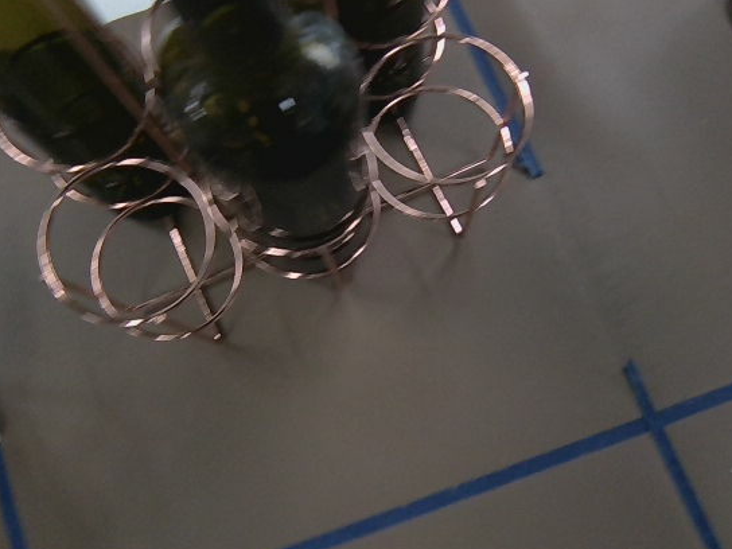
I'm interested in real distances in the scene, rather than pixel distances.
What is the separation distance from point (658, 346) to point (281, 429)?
0.809 ft

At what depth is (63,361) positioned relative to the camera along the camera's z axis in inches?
16.02

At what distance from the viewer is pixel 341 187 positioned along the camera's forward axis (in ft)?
0.93

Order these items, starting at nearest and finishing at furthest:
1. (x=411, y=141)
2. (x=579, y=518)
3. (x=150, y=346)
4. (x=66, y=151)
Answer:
(x=66, y=151)
(x=579, y=518)
(x=150, y=346)
(x=411, y=141)

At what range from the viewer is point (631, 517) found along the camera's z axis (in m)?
0.38

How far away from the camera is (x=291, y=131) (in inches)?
9.10

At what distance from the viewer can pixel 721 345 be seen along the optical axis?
402 mm

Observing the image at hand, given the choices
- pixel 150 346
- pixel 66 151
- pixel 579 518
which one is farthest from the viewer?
pixel 150 346

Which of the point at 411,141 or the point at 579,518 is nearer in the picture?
the point at 579,518

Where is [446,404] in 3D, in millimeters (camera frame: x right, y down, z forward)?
(51, 82, 397)

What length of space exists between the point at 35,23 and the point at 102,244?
17.5cm

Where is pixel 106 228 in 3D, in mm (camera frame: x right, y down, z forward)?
(-176, -32, 425)

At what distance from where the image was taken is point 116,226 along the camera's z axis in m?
0.42

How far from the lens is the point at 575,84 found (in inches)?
17.46

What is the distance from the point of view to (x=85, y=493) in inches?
15.33

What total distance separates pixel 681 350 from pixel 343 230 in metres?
0.23

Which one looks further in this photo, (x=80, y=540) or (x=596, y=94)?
(x=596, y=94)

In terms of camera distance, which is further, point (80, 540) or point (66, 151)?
point (80, 540)

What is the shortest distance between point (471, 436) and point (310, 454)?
0.10 metres

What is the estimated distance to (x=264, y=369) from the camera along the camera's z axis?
0.40 m

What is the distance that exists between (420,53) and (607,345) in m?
0.22

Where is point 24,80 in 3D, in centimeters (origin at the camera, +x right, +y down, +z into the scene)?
(-16.1, -9.2, 29.4)

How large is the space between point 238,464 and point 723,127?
0.40m
